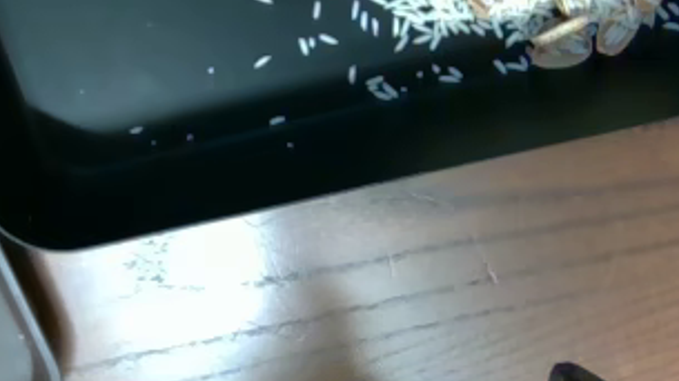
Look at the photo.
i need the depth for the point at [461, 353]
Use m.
0.317 m.
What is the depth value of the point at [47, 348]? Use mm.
About 276 mm.
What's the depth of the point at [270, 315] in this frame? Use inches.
The point at [270, 315] sits about 11.6 in away.
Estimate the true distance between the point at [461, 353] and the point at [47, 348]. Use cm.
Roughly 17.1 cm in a straight line.
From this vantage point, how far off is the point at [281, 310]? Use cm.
About 29.5 cm.
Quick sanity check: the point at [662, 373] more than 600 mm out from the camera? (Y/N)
N
